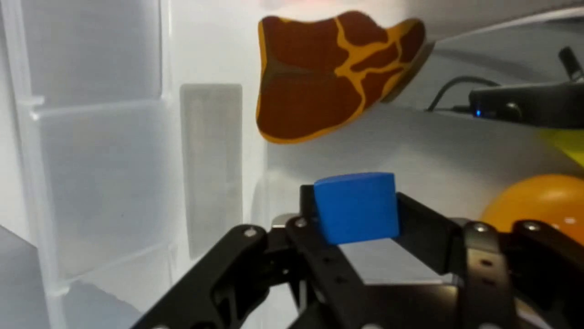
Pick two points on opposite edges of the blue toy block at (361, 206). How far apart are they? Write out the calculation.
Real span ≈ 3.4 cm
Edge pixels: (317, 212), (397, 202)
Apparent span = sqrt((397 - 317)^2 + (212 - 202)^2) = 81 px
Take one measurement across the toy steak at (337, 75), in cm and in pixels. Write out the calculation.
Real span ≈ 7.3 cm
Edge pixels: (260, 80), (406, 72)
Apparent span = sqrt((406 - 260)^2 + (80 - 72)^2) = 146 px
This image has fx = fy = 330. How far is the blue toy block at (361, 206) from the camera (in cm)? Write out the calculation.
Distance = focal length * real span / apparent span = 330 * 3.4 / 81 = 13.9 cm
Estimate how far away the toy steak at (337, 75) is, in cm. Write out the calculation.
Distance = focal length * real span / apparent span = 330 * 7.3 / 146 = 16.5 cm
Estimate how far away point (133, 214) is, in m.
0.29
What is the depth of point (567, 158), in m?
0.15
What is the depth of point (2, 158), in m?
0.35
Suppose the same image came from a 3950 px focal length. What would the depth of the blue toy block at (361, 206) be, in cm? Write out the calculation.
Distance = focal length * real span / apparent span = 3950 * 3.4 / 81 = 165.8 cm
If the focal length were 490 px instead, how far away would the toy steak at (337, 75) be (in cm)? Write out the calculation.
Distance = focal length * real span / apparent span = 490 * 7.3 / 146 = 24.5 cm
